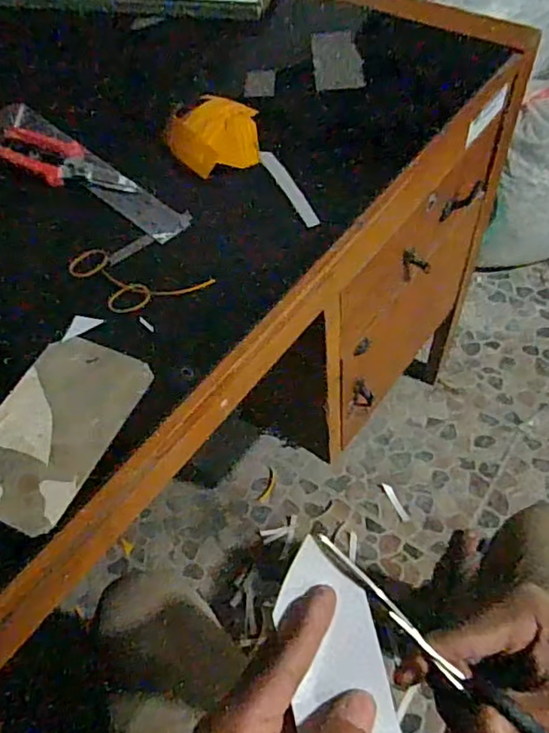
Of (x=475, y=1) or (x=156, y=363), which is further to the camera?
(x=475, y=1)

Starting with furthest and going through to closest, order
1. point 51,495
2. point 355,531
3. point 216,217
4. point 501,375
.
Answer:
point 501,375, point 355,531, point 216,217, point 51,495

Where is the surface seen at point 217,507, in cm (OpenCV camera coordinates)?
(-11.6, 28.7, 116.7)

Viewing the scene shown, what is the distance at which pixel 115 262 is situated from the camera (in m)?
0.521

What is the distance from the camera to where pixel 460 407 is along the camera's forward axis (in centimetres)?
123.3

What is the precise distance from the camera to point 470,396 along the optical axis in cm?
124.6

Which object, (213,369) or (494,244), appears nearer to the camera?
(213,369)

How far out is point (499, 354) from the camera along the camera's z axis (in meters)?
1.301

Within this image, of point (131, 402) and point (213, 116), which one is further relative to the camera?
point (213, 116)

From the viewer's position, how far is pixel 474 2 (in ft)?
3.677

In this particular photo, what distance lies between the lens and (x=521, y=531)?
619 millimetres

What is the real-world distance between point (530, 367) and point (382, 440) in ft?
1.264

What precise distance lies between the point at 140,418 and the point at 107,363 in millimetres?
59

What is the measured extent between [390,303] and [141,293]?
36.1 centimetres

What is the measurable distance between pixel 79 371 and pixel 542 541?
49.6cm

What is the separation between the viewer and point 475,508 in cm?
112.5

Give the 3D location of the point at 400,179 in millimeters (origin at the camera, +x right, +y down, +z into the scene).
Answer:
(122, -181, 553)

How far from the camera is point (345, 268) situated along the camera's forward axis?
564mm

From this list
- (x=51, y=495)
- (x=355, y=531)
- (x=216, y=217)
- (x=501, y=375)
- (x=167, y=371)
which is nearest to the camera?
(x=51, y=495)

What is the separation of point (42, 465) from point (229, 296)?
203mm

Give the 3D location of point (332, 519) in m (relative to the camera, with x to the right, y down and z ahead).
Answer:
(0.115, 0.301, 1.126)

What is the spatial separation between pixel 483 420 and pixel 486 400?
50 mm

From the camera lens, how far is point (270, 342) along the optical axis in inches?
19.39
